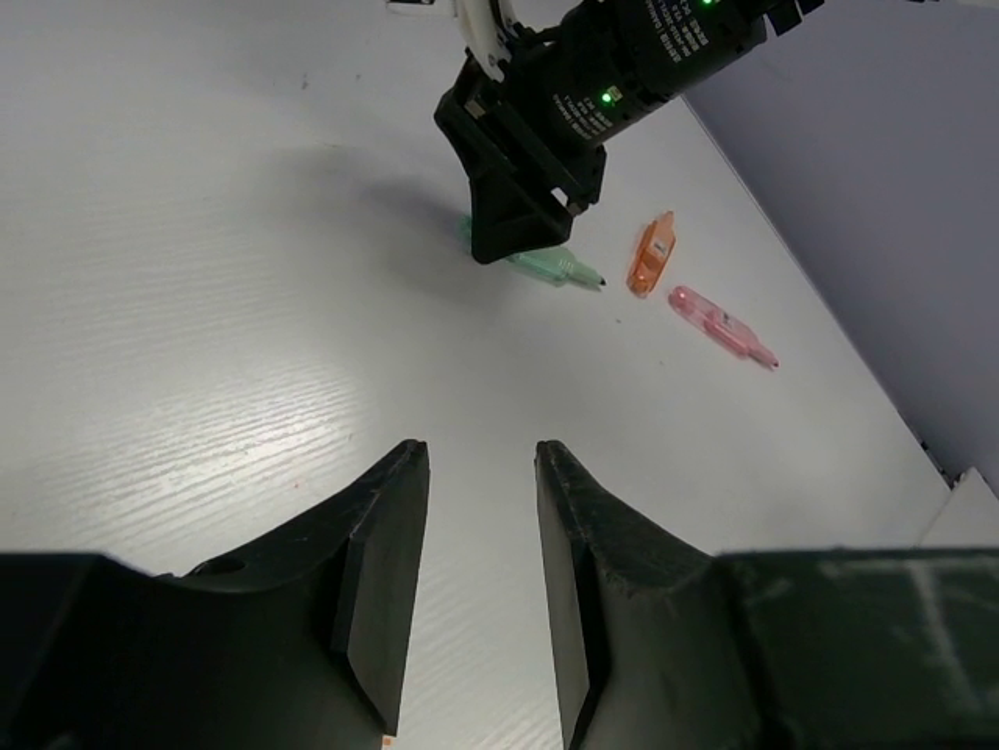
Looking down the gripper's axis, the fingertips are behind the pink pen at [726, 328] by 26.5 centimeters.
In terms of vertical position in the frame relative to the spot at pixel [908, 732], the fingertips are further up.
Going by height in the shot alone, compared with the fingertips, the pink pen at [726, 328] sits higher.
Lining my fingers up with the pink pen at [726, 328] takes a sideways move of 18.8 centimeters to the right.
